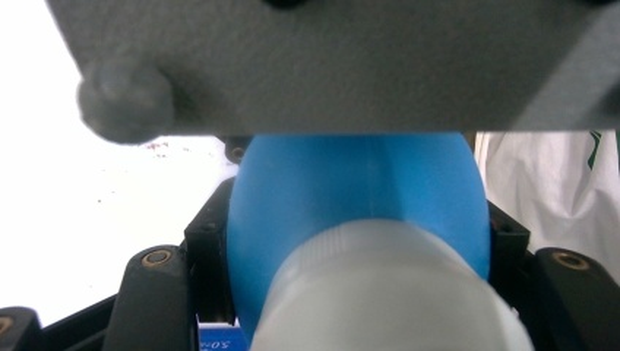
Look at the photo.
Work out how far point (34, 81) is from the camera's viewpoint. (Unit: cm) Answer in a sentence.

From where the picture was taken, point (34, 81) is about 29.7 cm away.

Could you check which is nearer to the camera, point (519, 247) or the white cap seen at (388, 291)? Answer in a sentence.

Between point (519, 247) and the white cap seen at (388, 291), the lens is nearest to the white cap seen at (388, 291).

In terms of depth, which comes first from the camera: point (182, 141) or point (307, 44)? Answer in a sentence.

Between point (182, 141) and point (307, 44), the one closer to the camera is point (307, 44).

